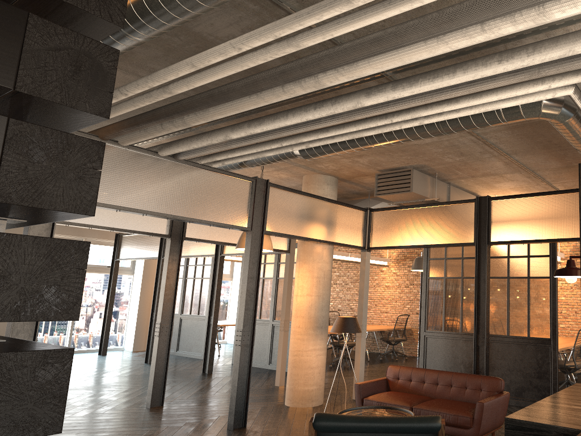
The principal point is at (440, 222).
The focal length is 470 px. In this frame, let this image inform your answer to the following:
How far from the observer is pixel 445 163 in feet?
19.4

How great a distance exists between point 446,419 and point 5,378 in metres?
3.67

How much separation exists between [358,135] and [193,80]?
1.27 meters

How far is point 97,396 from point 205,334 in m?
4.04

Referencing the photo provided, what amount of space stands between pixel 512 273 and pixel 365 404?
9.29 ft

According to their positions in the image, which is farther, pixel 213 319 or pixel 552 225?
pixel 213 319

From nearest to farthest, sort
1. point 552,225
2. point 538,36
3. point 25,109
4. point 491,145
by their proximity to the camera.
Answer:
point 25,109 → point 538,36 → point 491,145 → point 552,225

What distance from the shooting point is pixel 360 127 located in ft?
12.1

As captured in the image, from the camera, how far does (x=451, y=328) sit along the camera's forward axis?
7252 millimetres

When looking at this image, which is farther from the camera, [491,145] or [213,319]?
[213,319]

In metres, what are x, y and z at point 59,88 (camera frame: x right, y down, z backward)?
(-1.38, -0.49, -1.71)

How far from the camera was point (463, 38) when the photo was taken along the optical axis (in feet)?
7.82

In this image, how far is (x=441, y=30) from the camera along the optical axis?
230cm

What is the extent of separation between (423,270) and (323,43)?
4915 millimetres

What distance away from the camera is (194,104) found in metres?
3.33

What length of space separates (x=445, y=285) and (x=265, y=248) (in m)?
2.86

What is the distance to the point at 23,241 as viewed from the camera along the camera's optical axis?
1.60m

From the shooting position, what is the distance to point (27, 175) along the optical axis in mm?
1617

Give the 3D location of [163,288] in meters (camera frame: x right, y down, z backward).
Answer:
(-3.55, 0.85, -6.06)

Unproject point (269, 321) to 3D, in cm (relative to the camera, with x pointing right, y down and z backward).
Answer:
(-338, 196, -937)

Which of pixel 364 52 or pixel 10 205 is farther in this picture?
pixel 364 52

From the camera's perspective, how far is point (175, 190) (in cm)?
464

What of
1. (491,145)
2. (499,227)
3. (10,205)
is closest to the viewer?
(10,205)
